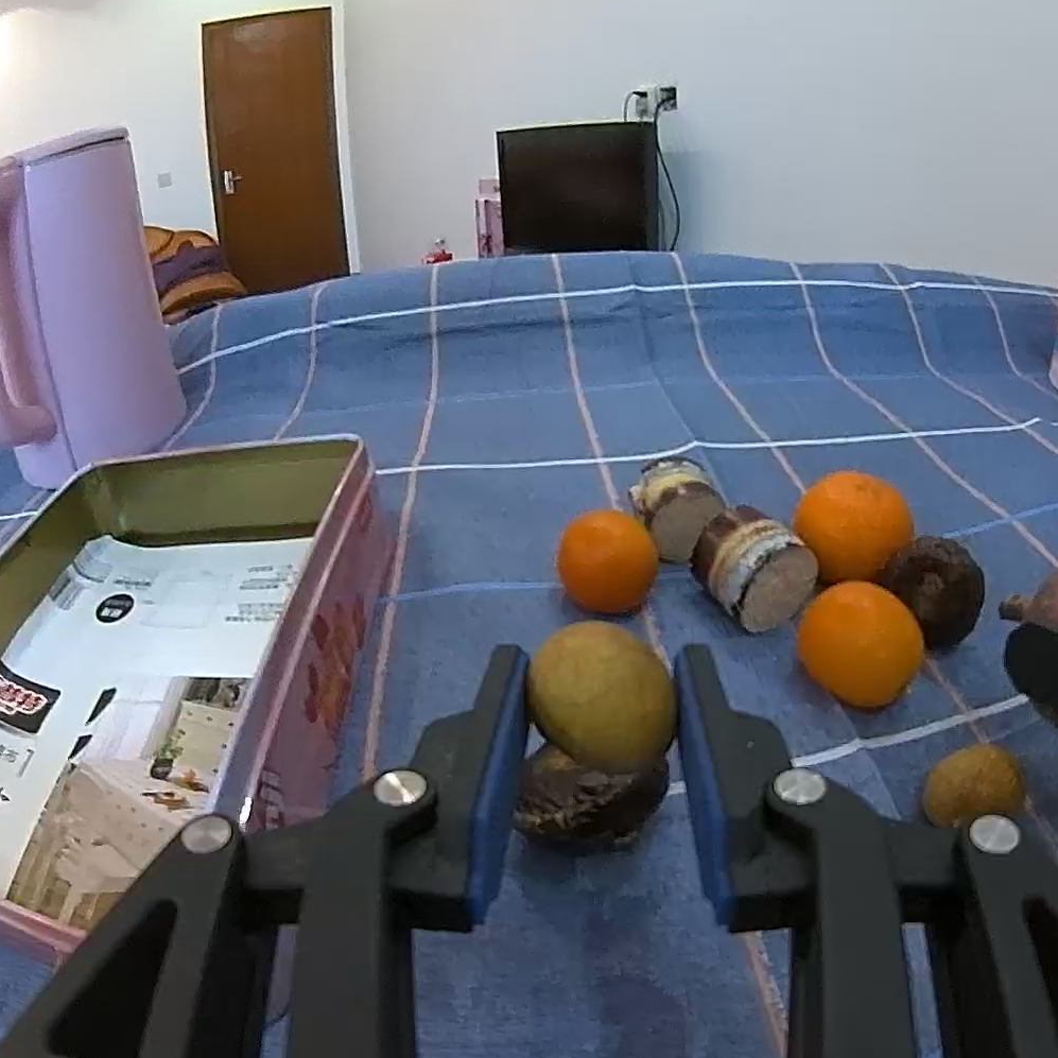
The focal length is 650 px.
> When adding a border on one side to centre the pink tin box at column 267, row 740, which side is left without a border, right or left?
Right
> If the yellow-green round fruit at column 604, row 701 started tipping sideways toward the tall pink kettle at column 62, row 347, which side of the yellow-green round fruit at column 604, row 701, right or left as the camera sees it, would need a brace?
Left
